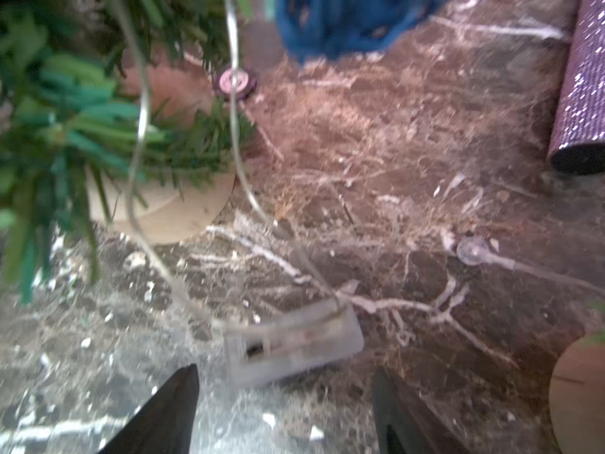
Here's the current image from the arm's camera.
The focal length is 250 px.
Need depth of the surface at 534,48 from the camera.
It's roughly 9.4 in from the lens.

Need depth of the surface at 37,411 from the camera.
It's roughly 5.9 in from the lens.

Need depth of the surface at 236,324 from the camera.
It's roughly 6.6 in from the lens.

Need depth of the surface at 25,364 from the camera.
It's roughly 6.2 in from the lens.

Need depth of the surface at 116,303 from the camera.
It's roughly 6.7 in from the lens.

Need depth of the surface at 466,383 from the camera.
It's roughly 6.2 in from the lens.

